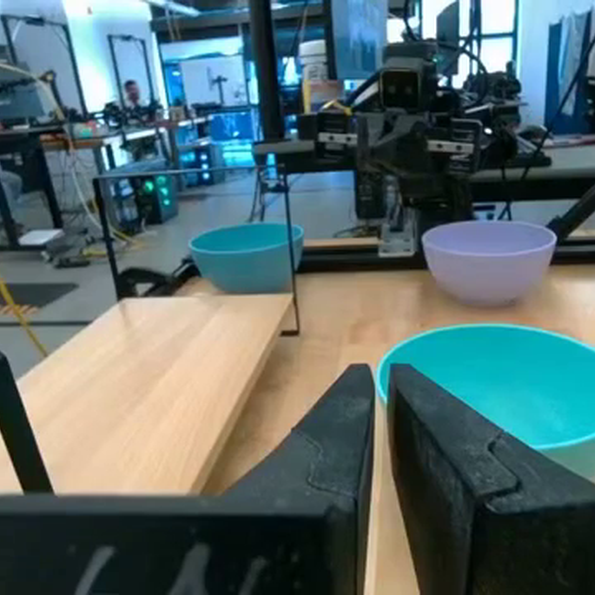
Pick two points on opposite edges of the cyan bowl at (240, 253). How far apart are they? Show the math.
Real size ≈ 11.1 cm
Edge pixels: (195, 263), (287, 255)
Apparent size = √((287 − 195)² + (263 − 255)²) = 92 px
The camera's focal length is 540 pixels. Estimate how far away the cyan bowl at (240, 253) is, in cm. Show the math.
Depth = focal length × real size / apparent size = 540 × 11.1 / 92 = 65.2 cm
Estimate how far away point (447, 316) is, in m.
0.60
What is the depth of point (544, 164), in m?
0.98
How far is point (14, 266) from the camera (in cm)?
370.2
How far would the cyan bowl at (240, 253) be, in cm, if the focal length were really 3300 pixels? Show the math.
Depth = focal length × real size / apparent size = 3300 × 11.1 / 92 = 398.2 cm
